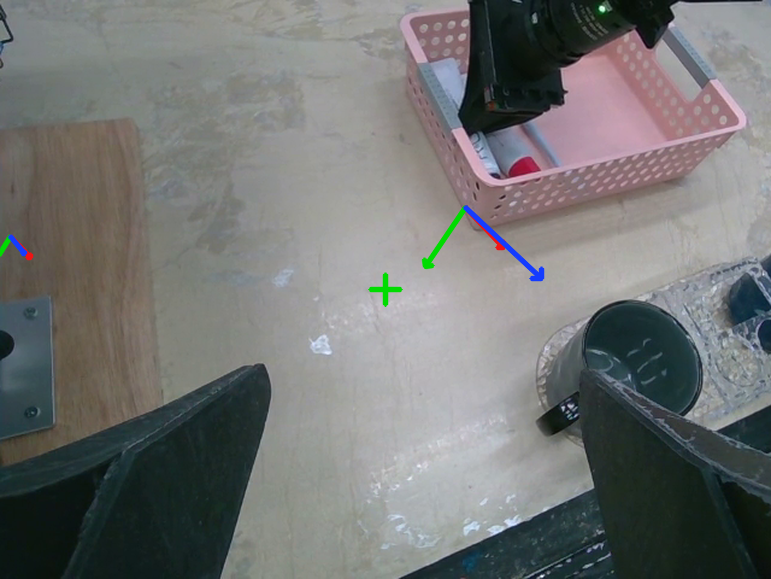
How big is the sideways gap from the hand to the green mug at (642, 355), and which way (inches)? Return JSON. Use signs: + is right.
{"right_in": 6.3}
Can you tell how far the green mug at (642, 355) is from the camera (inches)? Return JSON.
{"result_in": 16.1}
